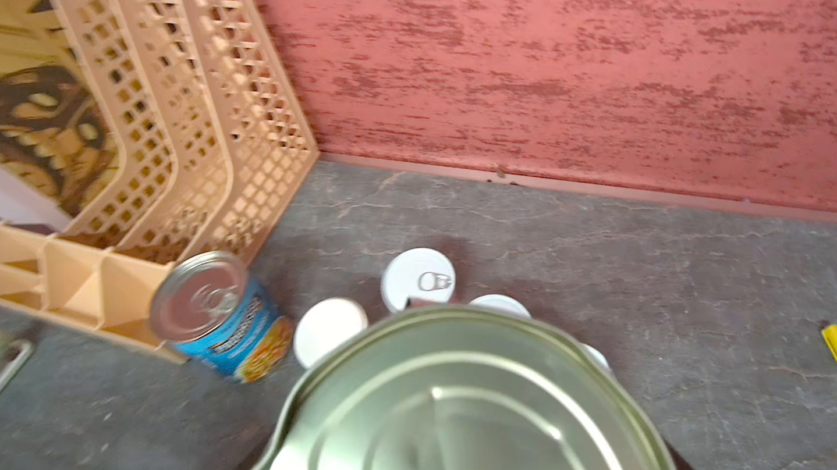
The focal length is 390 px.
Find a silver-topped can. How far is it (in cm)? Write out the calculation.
Location: (468, 436)
Edges: (272, 438), (660, 438)
Size in the image = 660 - 272 = 388 px
Real size ≈ 7.5 cm
Depth = focal length × real size / size in the image = 390 × 7.5 / 388 = 7.5 cm
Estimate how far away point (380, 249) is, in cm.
50.5
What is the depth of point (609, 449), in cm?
7.6
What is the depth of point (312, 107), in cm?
58.4
